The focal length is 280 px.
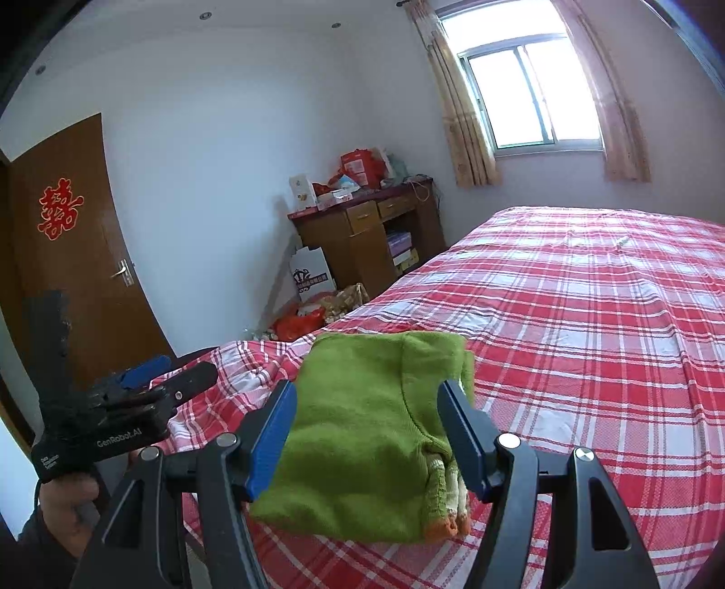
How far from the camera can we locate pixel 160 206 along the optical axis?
1257 mm

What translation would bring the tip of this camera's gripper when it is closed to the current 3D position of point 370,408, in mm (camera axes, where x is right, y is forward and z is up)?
(5, 140, -61)

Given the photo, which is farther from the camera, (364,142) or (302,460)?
(364,142)

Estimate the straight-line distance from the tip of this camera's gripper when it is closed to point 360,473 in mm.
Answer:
130

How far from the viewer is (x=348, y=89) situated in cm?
210.2

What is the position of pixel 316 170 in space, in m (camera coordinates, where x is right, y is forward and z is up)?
(-0.389, 2.045, 1.155)

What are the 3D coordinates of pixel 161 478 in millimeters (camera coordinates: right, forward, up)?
(-61, 55, -50)

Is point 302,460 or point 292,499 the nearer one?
point 292,499

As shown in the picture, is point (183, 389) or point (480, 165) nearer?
point (183, 389)

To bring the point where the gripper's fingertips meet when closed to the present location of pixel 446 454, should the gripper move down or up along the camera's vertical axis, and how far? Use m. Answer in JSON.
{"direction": "down", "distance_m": 0.077}

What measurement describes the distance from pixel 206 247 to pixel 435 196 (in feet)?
6.269

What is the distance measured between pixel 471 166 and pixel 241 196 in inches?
68.27

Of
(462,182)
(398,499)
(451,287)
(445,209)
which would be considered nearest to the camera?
(398,499)

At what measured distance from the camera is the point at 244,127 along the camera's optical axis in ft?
5.048

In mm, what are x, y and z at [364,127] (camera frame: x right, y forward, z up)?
(4, 2324, 1822)

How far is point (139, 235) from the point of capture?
3.889 ft

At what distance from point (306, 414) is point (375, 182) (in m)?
2.261

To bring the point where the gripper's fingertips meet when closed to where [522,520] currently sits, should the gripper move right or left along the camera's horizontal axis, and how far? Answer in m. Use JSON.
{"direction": "right", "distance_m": 0.036}

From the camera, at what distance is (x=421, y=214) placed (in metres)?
2.162

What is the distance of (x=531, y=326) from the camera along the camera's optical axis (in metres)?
0.370

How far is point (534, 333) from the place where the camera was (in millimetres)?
356

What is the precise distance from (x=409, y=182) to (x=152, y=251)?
1908mm

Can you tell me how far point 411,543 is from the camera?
15.2cm

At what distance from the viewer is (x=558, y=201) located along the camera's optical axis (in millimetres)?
1608

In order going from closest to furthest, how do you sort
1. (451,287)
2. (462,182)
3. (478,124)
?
1. (451,287)
2. (478,124)
3. (462,182)

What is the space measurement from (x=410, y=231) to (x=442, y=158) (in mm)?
736

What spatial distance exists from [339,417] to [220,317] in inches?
65.86
